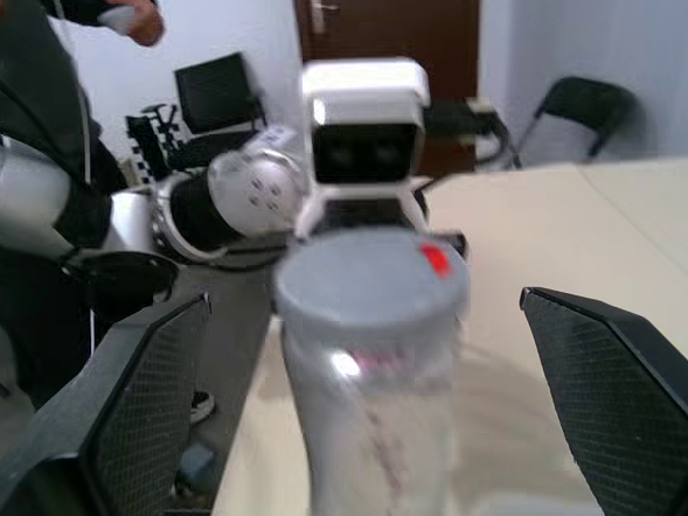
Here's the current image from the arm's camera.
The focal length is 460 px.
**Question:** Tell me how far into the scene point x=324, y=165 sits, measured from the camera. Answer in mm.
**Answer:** 183 mm.

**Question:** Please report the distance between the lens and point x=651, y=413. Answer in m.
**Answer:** 0.065 m.

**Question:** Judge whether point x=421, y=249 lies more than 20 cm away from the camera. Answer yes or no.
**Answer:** No.

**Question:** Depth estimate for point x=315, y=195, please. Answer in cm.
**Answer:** 20.8 cm.

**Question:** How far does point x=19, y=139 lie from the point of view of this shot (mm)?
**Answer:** 271 mm.

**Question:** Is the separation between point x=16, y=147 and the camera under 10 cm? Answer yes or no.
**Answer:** No.

